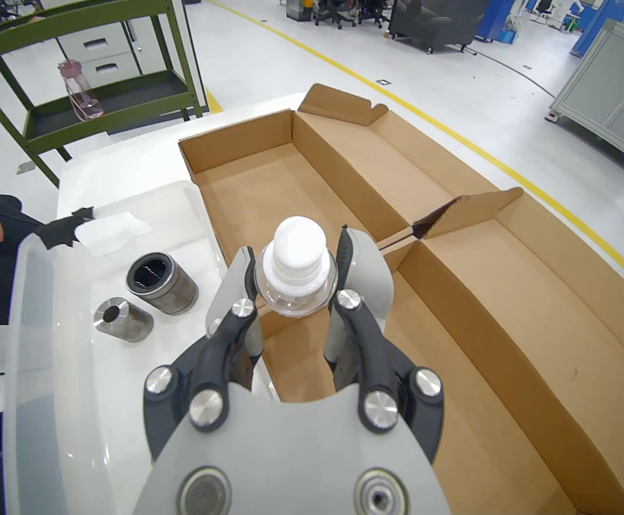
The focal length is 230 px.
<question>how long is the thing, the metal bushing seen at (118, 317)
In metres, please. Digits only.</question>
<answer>0.059</answer>
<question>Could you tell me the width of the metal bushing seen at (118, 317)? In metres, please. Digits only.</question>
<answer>0.036</answer>
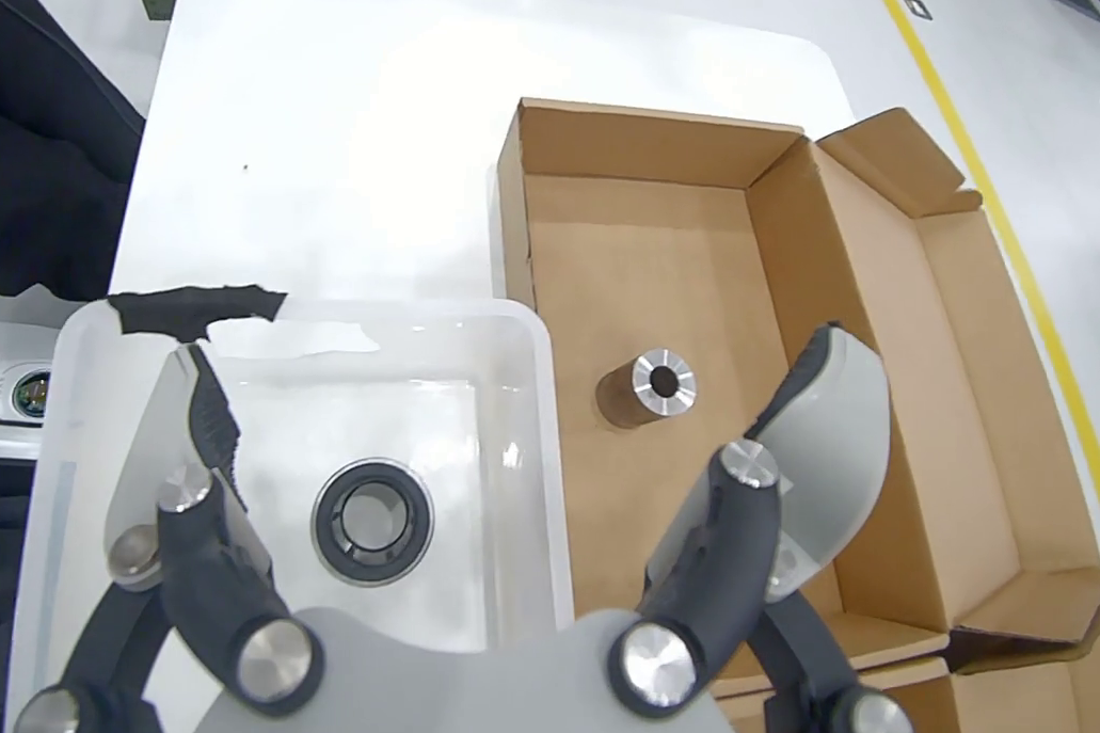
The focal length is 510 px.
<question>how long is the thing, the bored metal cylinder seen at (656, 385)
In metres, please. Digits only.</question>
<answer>0.059</answer>
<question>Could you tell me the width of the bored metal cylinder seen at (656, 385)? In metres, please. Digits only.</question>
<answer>0.034</answer>
